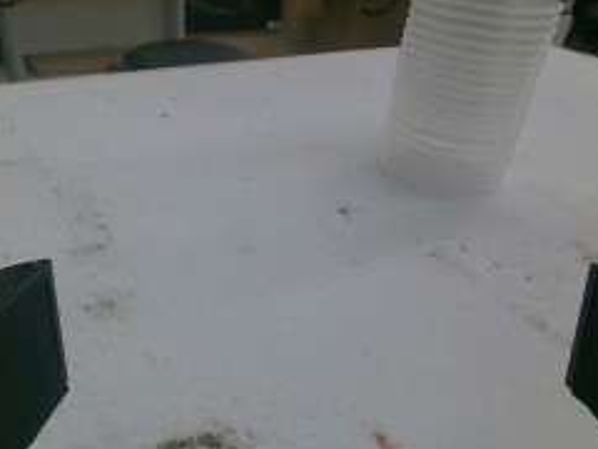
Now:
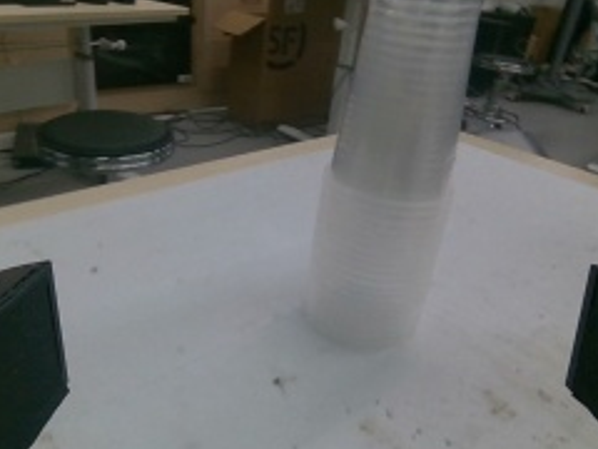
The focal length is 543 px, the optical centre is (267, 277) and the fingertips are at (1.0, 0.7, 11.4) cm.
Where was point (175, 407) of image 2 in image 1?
[234, 218]
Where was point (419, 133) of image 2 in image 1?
out of view
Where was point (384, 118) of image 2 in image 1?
out of view
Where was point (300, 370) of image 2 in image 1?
[368, 205]
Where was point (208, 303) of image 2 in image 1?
[276, 147]
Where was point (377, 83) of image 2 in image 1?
out of view
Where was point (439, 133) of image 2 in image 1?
out of view
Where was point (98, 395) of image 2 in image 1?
[158, 204]
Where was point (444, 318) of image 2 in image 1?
[535, 182]
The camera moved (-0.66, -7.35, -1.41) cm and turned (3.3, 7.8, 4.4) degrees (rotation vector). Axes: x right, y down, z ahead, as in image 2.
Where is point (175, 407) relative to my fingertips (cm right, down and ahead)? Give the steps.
In image 1: (234, 218)
Lens distortion: small
Without the rotation = (234, 218) rotated by (-3.3, -7.8, -4.4) degrees = (156, 254)
Parallax in y = 254 − 407 = -153 px
Pixels from centre = 254 − 277 = -23 px
Depth = (focal length × move down − pixels from centre × move ahead) / parallax = (543 × (-7.35) − (-23) × (-1.41)) / (-153) = (-3991.05 − 32.43) / (-153) = -4023.48 / (-153) = 26.3 cm
Right of the camera = (x − centre x) × depth / focal length = (175 − 267) × 26.3 / 543 = -4.5 cm
Down from the camera = (y − centre y) × depth / focal length = (407 − 277) × 26.3 / 543 = 6.3 cm
Offset = (right, down, depth) − fingertips = (-4.5, 6.3, 26.3) − (1.0, 0.7, 11.4) = (-5.5, 5.6, 14.9) cm
Would the fingertips close on that exact spot? no
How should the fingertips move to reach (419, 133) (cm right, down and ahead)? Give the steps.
In image 1: out of view, so can't triangulate
Estimated depth ≈ 25.6 cm
Right of the camera = (x − centre x) × depth / focal length = (419 − 267) × 25.6 / 543 = 7.2 cm
Down from the camera = (y − centre y) × depth / focal length = (133 − 277) × 25.6 / 543 = -6.8 cm
Offset = (right, down, depth) − fingertips = (7.2, -6.8, 25.6) − (1.0, 0.7, 11.4) = (6.2, -7.5, 14.2) cm
Would the fingertips close on that exact spot? no
